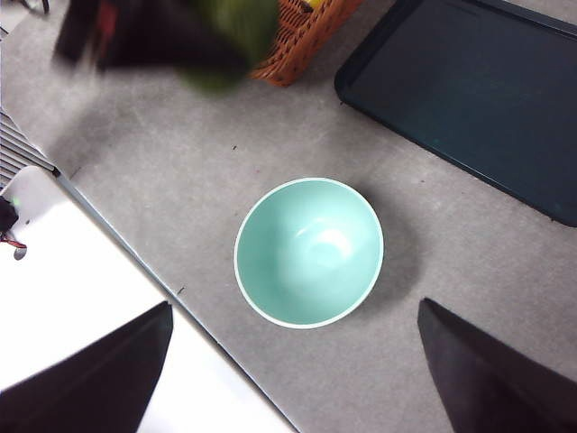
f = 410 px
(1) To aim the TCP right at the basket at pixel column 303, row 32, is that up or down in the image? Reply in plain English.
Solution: Up.
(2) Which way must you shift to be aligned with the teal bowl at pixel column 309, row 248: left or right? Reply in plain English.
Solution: right
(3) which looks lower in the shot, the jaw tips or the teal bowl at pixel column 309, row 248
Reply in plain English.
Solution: In the shot, the jaw tips appear lower than the teal bowl at pixel column 309, row 248.
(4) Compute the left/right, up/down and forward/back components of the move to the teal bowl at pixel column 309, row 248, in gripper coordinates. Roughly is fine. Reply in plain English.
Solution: It's 0.01 m to the right, 0.09 m down and 0.23 m forward.
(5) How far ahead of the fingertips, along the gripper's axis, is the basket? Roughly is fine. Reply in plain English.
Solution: That'd be 0.31 m.
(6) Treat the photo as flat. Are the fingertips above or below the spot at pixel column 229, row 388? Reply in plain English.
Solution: In the photo, the fingertips are above the spot at pixel column 229, row 388.
